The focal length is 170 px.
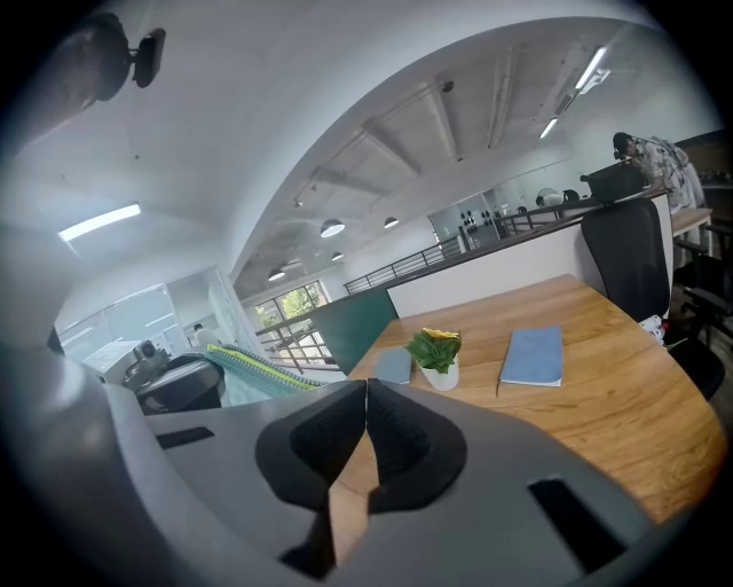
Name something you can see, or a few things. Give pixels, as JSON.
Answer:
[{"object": "mezzanine railing", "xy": [431, 259]}]

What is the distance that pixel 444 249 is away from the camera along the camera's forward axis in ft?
19.53

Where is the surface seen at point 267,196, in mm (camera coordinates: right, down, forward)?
(-1012, -971, 1459)

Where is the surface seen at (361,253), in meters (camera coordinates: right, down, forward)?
(-0.267, -1.496, 6.436)

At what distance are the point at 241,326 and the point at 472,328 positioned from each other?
289.1 cm

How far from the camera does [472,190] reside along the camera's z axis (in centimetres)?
473.3

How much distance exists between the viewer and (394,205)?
5672 millimetres

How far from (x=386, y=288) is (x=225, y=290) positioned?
258.4 centimetres

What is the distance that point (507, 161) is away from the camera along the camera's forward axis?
3.64 metres

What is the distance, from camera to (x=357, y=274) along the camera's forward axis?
6.45 meters

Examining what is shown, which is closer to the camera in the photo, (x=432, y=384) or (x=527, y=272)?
(x=432, y=384)

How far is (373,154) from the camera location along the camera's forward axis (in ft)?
10.58

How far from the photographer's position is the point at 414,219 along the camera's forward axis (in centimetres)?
622.6

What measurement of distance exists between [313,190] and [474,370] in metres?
4.09

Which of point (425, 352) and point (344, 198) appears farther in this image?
point (344, 198)

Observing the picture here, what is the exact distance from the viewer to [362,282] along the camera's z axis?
642.7 cm

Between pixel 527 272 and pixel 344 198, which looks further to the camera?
pixel 344 198

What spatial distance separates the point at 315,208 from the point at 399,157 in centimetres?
248.9
